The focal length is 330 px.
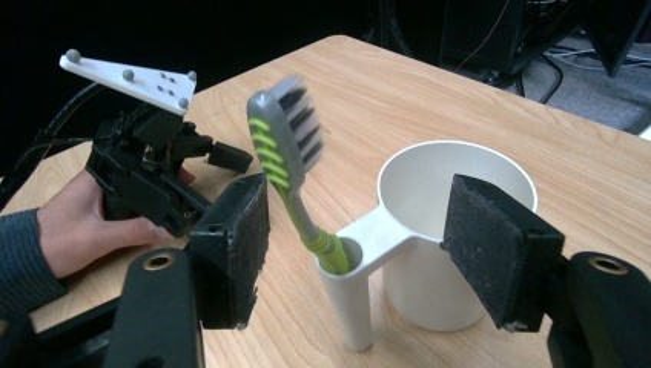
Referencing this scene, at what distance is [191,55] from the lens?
112.5cm

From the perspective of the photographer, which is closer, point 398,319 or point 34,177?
point 398,319

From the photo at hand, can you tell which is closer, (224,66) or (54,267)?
(54,267)

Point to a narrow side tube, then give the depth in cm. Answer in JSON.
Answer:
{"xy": [347, 307], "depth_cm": 16.5}

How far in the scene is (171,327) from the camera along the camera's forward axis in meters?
0.051

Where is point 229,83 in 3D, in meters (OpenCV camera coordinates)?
(-0.146, -0.153, 0.511)

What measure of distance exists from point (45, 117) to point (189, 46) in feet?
1.542

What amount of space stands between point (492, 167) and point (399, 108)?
0.232 metres

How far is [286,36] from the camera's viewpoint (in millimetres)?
1307

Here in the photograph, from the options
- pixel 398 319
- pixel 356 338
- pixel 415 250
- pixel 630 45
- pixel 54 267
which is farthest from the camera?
pixel 630 45

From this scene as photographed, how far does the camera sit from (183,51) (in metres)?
1.104

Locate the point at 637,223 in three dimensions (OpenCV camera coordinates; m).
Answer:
(0.233, 0.030, 0.247)

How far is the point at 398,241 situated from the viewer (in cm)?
14.8

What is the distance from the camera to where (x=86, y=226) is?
0.824 feet

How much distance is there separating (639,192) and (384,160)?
0.208 metres

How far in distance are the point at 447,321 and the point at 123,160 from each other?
0.780ft

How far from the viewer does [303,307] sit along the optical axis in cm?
23.5

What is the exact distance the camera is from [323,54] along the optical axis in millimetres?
541
